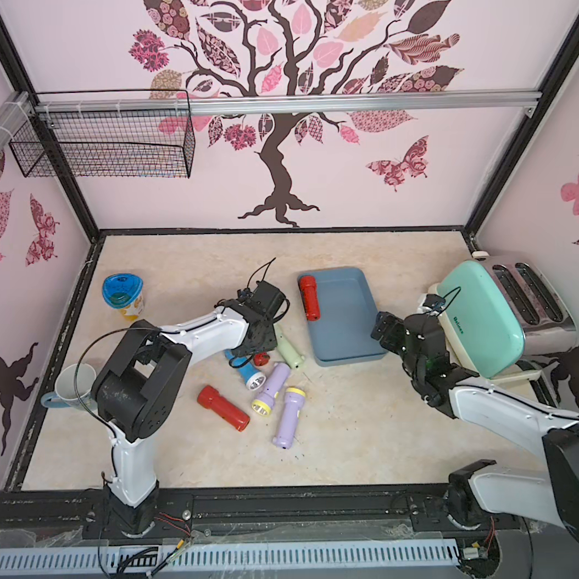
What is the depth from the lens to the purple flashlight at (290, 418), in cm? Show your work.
Edges: (281, 447), (299, 388)
Actual span ≈ 12.6 cm
Apparent span = √((299 - 281)² + (447 - 388)²) = 62 px
Focal length ≈ 400 px
Depth = focal length × actual span / apparent span = 400 × 12.6 / 62 = 81.3 cm
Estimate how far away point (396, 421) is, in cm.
86.9
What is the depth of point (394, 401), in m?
0.896
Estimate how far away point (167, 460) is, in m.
0.824
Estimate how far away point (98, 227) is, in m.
1.252
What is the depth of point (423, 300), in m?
0.813
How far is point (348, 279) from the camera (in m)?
1.110
